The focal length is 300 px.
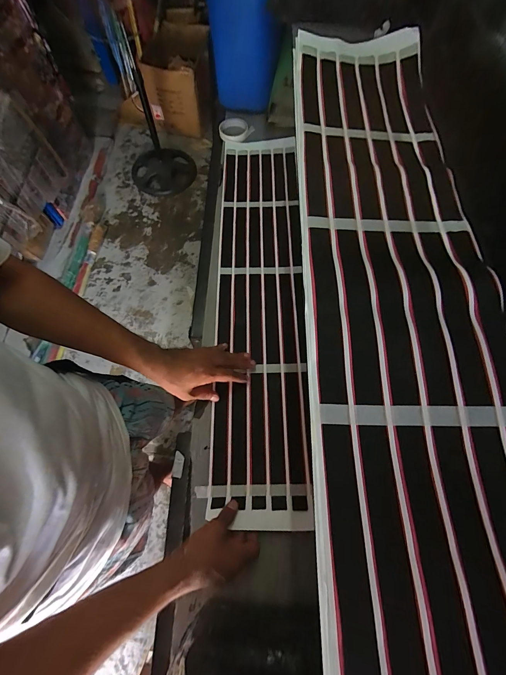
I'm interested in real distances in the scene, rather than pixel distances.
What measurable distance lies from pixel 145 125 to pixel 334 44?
2.24 metres

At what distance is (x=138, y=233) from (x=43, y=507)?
5.954 ft

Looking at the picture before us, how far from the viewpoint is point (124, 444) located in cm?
51.4

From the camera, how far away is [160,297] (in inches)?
64.05

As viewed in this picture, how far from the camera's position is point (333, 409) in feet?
0.94

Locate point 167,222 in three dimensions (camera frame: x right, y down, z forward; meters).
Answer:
(-0.583, -0.783, 2.036)

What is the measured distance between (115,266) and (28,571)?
164.8cm

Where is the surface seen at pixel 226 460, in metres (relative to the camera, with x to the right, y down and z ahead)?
(-0.048, 0.228, 0.555)

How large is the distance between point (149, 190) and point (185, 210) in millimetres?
331

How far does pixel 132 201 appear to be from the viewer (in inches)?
76.77

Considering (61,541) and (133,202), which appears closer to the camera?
(61,541)

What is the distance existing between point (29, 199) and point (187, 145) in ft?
4.30

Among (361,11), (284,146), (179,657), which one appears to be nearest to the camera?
(179,657)

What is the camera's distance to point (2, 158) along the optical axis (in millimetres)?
1268

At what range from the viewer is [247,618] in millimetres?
413

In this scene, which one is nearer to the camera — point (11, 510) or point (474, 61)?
point (11, 510)

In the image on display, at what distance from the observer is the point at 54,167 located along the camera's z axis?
1.56 meters

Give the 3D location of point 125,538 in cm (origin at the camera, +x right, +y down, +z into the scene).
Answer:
(-21.2, 33.4, 49.6)

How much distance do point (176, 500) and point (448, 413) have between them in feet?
1.53

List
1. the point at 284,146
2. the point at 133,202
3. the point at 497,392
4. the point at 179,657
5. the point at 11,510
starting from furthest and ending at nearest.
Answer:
the point at 133,202 → the point at 284,146 → the point at 179,657 → the point at 497,392 → the point at 11,510

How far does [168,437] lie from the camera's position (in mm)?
1342

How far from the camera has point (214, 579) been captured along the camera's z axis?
15.76 inches
